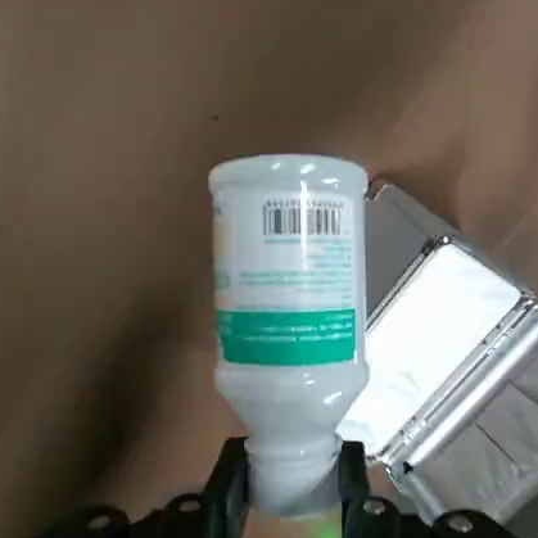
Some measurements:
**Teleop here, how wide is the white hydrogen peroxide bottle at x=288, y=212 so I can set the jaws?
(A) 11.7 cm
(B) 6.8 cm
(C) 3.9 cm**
(C) 3.9 cm

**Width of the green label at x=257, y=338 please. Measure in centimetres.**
1.3 cm

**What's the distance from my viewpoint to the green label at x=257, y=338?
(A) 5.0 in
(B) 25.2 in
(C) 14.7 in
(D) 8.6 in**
(A) 5.0 in

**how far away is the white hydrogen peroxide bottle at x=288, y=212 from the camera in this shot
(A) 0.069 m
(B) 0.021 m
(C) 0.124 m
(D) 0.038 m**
(C) 0.124 m

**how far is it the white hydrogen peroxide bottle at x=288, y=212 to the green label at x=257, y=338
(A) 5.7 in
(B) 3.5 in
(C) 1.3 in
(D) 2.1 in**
(C) 1.3 in

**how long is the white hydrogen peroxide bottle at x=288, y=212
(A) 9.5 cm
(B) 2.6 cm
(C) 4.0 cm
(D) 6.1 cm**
(A) 9.5 cm

